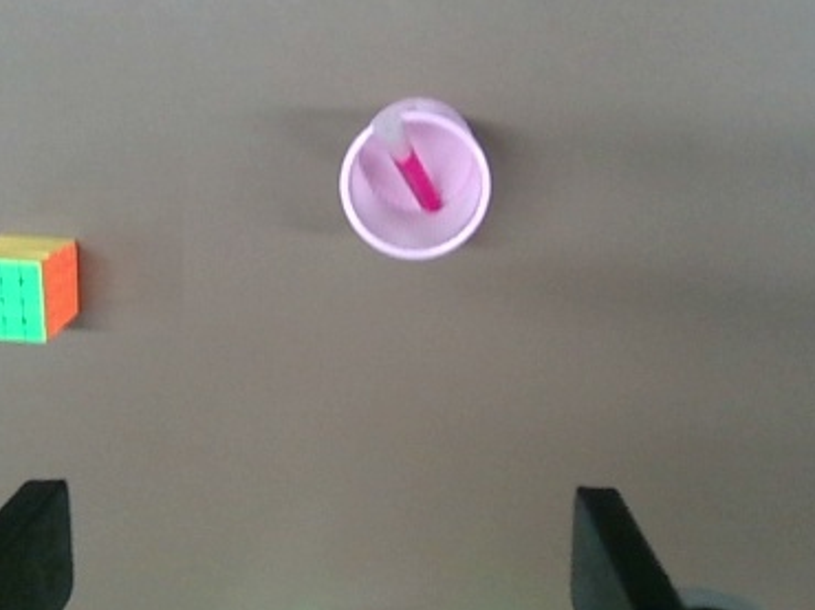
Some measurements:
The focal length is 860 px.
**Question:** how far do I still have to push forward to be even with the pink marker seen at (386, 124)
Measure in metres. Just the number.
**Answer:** 0.341

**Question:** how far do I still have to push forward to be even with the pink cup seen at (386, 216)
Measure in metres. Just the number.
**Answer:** 0.417

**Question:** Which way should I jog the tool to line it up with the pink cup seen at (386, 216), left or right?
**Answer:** right

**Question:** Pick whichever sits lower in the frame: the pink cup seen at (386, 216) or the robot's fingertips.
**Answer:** the robot's fingertips

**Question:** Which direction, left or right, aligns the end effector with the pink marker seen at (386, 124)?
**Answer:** right

